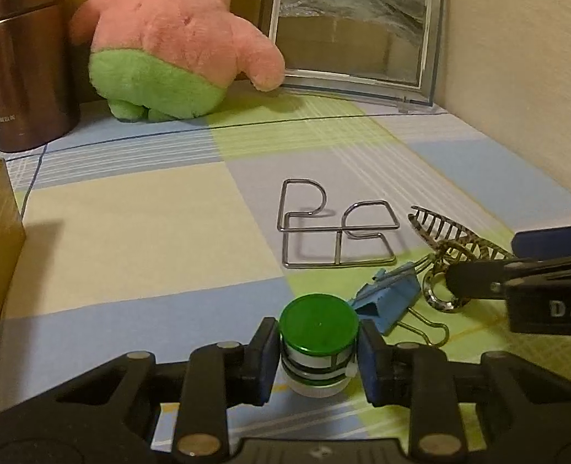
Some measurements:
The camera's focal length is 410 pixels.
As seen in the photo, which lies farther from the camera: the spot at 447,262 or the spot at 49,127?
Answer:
the spot at 49,127
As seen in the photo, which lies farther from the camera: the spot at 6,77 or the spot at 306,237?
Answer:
the spot at 6,77
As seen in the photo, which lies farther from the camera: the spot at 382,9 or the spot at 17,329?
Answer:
the spot at 382,9
